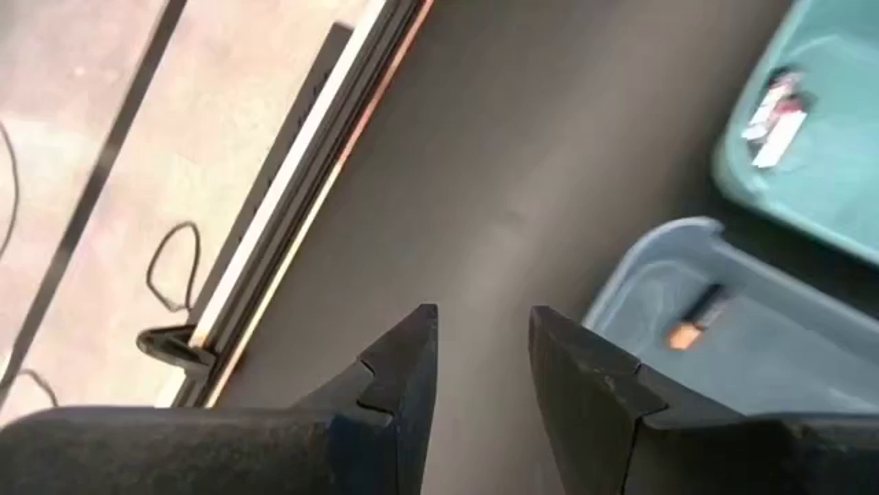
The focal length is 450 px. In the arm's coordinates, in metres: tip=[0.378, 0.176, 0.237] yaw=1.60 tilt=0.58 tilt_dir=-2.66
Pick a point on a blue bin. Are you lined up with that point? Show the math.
Blue bin: at (783, 358)
Spot straight below the gripper: (545, 327)
Offset right in the picture: about 0.148 m
Offset up in the picture: about -0.020 m
Picture right, in the arm's axes = (cos(yaw), sin(yaw)) = (cos(1.60), sin(1.60)) = (-0.029, 1.000)
Picture up, in the arm's axes = (-sin(yaw), cos(yaw)) = (-1.000, -0.029)
Move = offset right * picture right + offset up * picture up = 0.148 * (-0.029, 1.000) + (-0.020) * (-1.000, -0.029) = (0.016, 0.149) m
New position = tip + move = (0.378, 0.176) + (0.016, 0.149) = (0.394, 0.325) m
Distance to move = sqrt(0.016^2 + 0.149^2) = 0.150 m
Lined up (within 0.02 m)? 0.150 >= 0.02, so no
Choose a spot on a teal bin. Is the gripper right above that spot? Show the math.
Teal bin: at (816, 191)
Spot straight below the gripper: (545, 327)
Offset right in the picture: about 0.176 m
Offset up in the picture: about 0.086 m
Picture right, in the arm's axes = (cos(yaw), sin(yaw)) = (cos(1.60), sin(1.60)) = (-0.029, 1.000)
Picture up, in the arm's axes = (-sin(yaw), cos(yaw)) = (-1.000, -0.029)
Move = offset right * picture right + offset up * picture up = 0.176 * (-0.029, 1.000) + 0.086 * (-1.000, -0.029) = (-0.091, 0.174) m
New position = tip + move = (0.378, 0.176) + (-0.091, 0.174) = (0.287, 0.350) m
Distance to move = sqrt((-0.091)^2 + 0.174^2) = 0.196 m
Lined up (within 0.02 m)? 0.196 >= 0.02, so no
